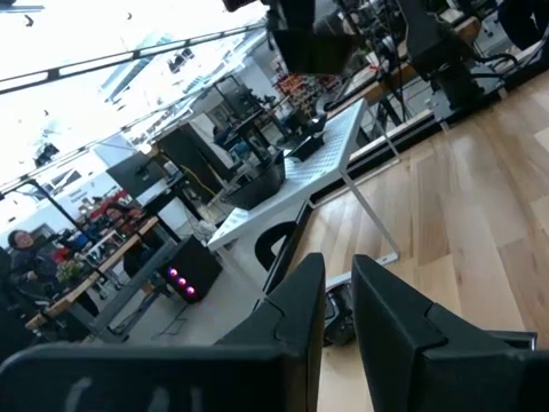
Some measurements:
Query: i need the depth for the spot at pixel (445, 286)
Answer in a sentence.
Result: Measured from the camera, the spot at pixel (445, 286) is 0.35 m away.
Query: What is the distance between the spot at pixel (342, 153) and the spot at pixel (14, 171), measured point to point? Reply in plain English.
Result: Straight-line distance, the spot at pixel (342, 153) to the spot at pixel (14, 171): 4.27 m.
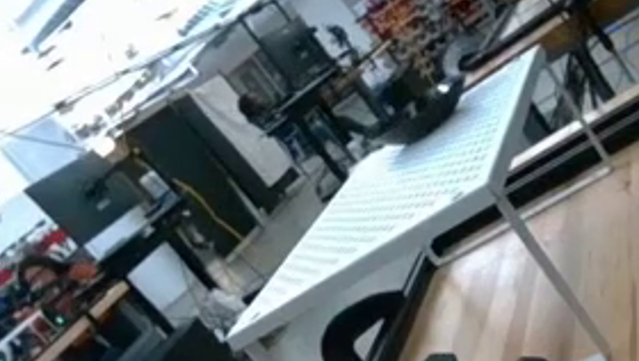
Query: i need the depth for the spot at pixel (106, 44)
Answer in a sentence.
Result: Measured from the camera, the spot at pixel (106, 44) is 4.80 m away.
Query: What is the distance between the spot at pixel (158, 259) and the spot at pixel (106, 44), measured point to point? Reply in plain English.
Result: Straight-line distance, the spot at pixel (158, 259) to the spot at pixel (106, 44): 1.37 m.
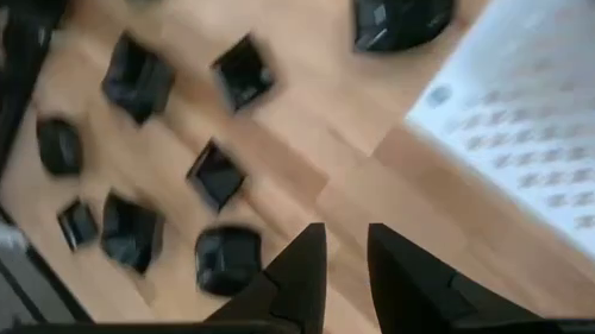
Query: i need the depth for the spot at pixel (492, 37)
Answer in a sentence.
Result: Measured from the camera, the spot at pixel (492, 37) is 0.19 m away.
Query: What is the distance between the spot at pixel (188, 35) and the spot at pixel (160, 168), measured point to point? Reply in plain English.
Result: Straight-line distance, the spot at pixel (188, 35) to the spot at pixel (160, 168): 0.17 m.
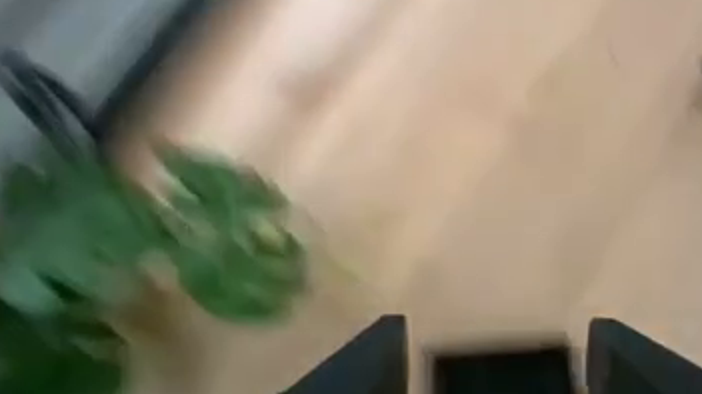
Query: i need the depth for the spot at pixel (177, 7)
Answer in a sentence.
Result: Measured from the camera, the spot at pixel (177, 7) is 0.39 m away.
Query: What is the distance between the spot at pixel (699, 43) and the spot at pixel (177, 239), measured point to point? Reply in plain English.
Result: Straight-line distance, the spot at pixel (699, 43) to the spot at pixel (177, 239): 0.25 m.
